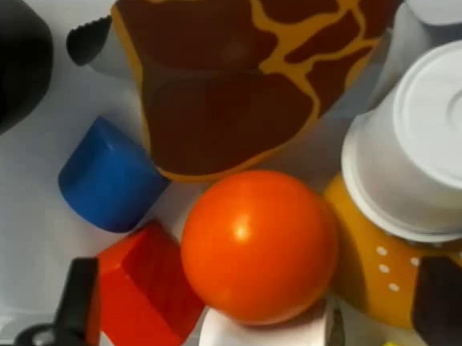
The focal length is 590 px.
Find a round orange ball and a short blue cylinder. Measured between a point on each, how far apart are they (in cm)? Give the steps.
Round orange ball: at (260, 231), depth ≈ 17.7 cm
Short blue cylinder: at (113, 185), depth ≈ 20.7 cm
Offset in the image plane ≈ 4.9 cm
Depth offset = 20.7 − 17.7 = 3.0 cm
Distance = √(offset in the image plane² + depth offset²) = √(4.9² + 3.0²) = 5.7 cm
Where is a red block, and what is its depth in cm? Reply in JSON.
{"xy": [152, 305], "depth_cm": 20.4}
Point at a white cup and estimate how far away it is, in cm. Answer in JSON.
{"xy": [459, 135], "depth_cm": 13.6}
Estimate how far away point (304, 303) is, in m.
0.184
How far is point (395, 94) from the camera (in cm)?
13.9
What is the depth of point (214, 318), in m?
0.212
